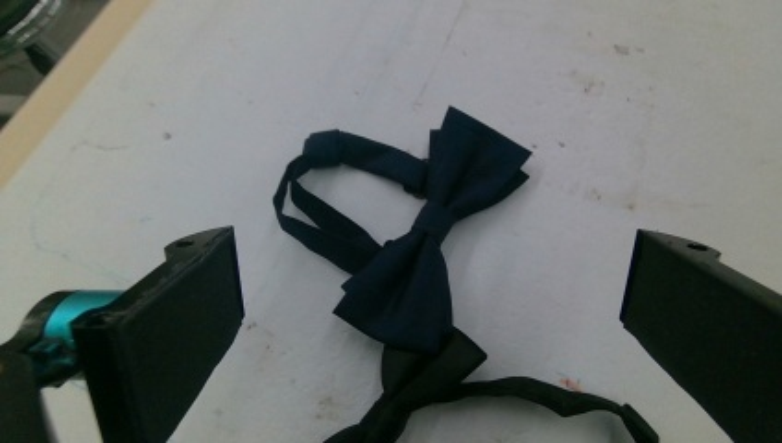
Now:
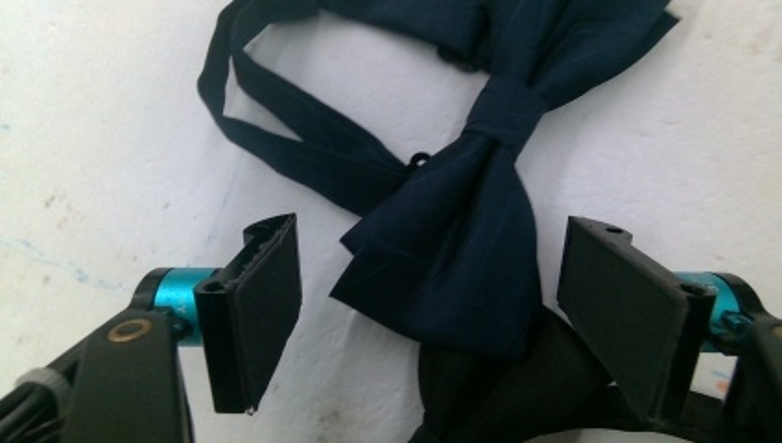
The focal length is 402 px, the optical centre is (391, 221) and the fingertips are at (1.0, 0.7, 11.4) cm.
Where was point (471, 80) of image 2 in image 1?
[421, 202]
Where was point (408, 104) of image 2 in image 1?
[386, 215]
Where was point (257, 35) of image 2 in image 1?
[304, 174]
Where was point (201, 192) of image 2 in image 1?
[261, 260]
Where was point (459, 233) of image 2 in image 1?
[406, 281]
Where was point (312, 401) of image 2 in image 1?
[315, 391]
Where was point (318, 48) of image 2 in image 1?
[338, 183]
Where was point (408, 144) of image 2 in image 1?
[385, 236]
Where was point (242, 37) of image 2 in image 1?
[297, 175]
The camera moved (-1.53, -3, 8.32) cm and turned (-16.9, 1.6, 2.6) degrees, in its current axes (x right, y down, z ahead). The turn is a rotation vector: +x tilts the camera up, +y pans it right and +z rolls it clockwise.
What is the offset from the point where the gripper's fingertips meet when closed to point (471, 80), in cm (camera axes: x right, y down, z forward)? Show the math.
Same point in image 1: (421, 202)
Lens distortion: small
Corrected for the turn = (421, 202) rotated by (16.9, -1.6, -2.6) degrees = (407, 77)
Shift in x = 407 - 471 = -64 px
Pixels from centre = 407 - 391 = 16 px
Depth = (focal length * move right - pixels from centre * move ahead) / shift = (402 * (-1.53) - 16 * 8.32) / (-64) = (-615.06 - 133.12) / (-64) = -748.18 / (-64) = 11.7 cm
Right of the camera = (x - centre x) * depth / focal length = (471 - 391) * 11.7 / 402 = 2.3 cm
Down from the camera = (y - centre y) * depth / focal length = (80 - 221) * 11.7 / 402 = -4.1 cm
Offset = (right, down, depth) - fingertips = (2.3, -4.1, 11.7) - (1.0, 0.7, 11.4) = (1.3, -4.8, 0.3) cm
Between the fingers? no
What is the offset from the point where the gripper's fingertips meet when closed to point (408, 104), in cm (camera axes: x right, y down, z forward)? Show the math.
Same point in image 1: (386, 215)
Lens distortion: small
Corrected for the turn = (386, 215) rotated by (16.9, -1.6, -2.6) degrees = (371, 93)
Shift in x = 371 - 408 = -37 px
Pixels from centre = 371 - 391 = -20 px
Depth = (focal length * move right - pixels from centre * move ahead) / shift = (402 * (-1.53) - (-20) * 8.32) / (-37) = (-615.06 - (-166.4)) / (-37) = -448.66 / (-37) = 12.1 cm
Right of the camera = (x - centre x) * depth / focal length = (408 - 391) * 12.1 / 402 = 0.5 cm
Down from the camera = (y - centre y) * depth / focal length = (104 - 221) * 12.1 / 402 = -3.5 cm
Offset = (right, down, depth) - fingertips = (0.5, -3.5, 12.1) - (1.0, 0.7, 11.4) = (-0.5, -4.2, 0.7) cm
Between the fingers? no
